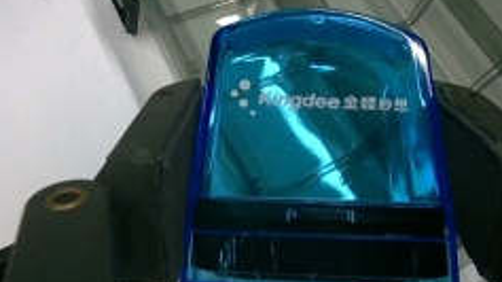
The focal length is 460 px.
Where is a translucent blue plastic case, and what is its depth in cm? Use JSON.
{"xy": [320, 215], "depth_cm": 7.3}
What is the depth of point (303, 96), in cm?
8.5
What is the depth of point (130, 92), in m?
0.203
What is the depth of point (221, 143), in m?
0.081
